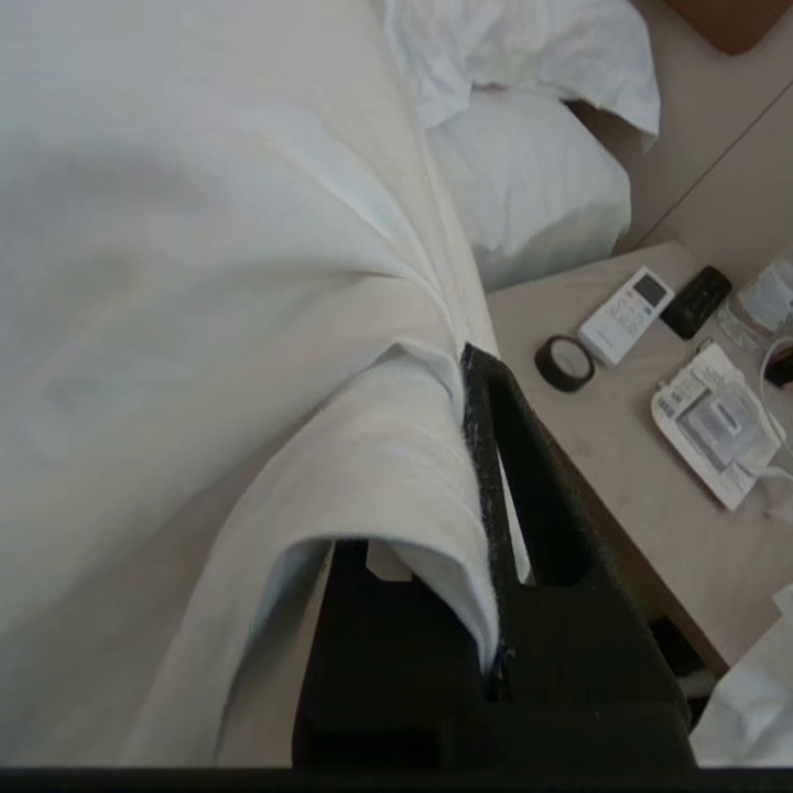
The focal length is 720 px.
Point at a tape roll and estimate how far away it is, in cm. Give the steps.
Position in the image: (561, 359)
Endpoints: (545, 344), (584, 383)
Apparent size = sqrt((584 - 545)**2 + (383 - 344)**2) = 55 px
Physical size ~ 5.5 cm
Depth = focal length * physical size / apparent size = 720 * 5.5 / 55 = 72.0 cm
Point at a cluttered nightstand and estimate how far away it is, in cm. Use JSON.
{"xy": [707, 557], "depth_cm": 66.5}
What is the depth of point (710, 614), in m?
0.626
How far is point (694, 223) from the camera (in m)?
1.019
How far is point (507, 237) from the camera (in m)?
0.752
